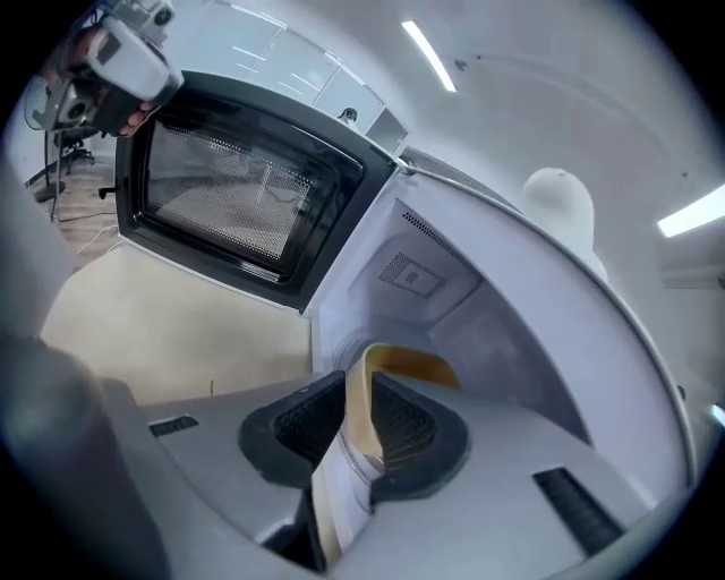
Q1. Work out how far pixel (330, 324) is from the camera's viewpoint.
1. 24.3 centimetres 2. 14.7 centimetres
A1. 1

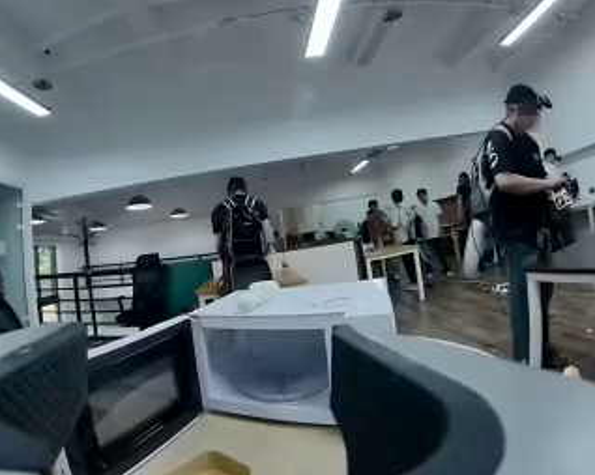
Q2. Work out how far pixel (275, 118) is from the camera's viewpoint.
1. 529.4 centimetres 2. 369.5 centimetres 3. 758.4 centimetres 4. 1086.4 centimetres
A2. 2

